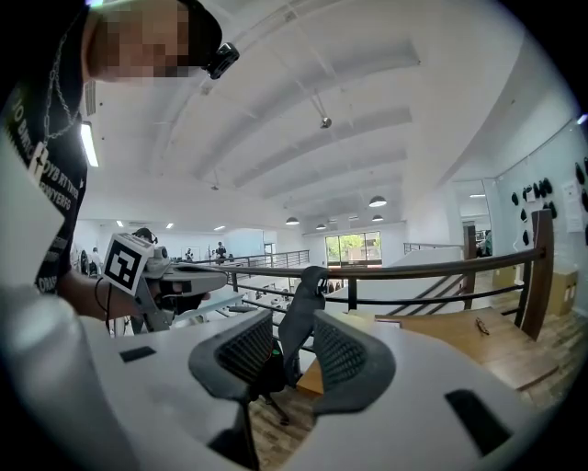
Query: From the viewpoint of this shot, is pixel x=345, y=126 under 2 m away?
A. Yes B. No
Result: B. No
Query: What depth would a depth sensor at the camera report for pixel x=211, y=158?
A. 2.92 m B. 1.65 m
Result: A. 2.92 m
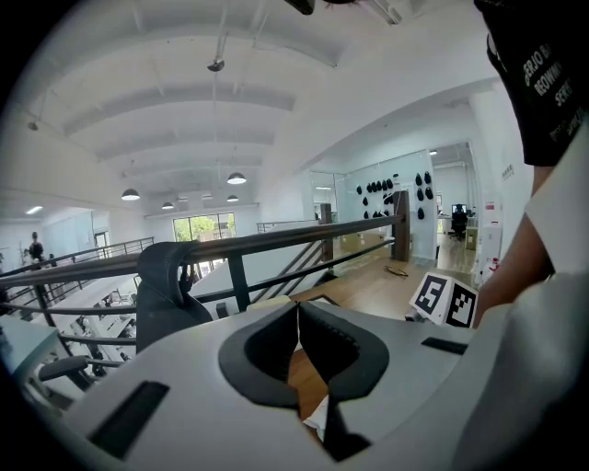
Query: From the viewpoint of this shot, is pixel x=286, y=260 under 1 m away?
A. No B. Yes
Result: A. No
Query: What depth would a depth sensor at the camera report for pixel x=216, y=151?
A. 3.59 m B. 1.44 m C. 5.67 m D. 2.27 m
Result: A. 3.59 m
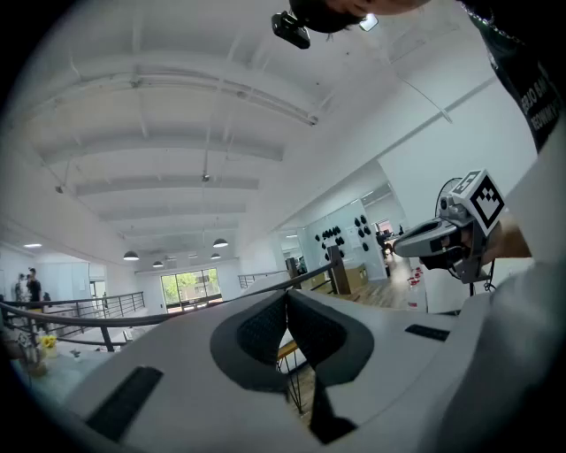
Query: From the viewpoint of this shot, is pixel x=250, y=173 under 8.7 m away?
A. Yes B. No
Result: A. Yes
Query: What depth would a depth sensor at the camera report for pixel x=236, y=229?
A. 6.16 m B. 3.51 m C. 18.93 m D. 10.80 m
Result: A. 6.16 m
